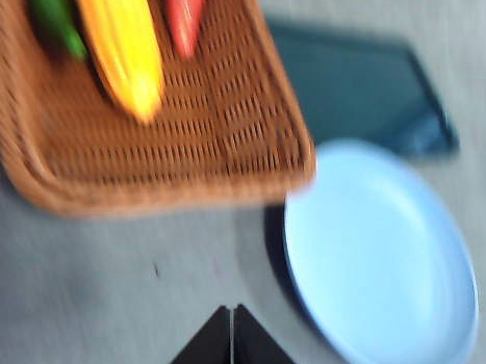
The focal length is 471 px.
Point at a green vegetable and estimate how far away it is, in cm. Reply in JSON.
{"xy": [51, 1], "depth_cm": 31.0}
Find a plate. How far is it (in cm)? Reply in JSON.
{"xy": [381, 267], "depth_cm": 40.8}
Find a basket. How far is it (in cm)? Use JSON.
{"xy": [153, 131], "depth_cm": 33.6}
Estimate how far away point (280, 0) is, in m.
0.50
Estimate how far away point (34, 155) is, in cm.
22.8
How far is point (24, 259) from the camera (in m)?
0.27
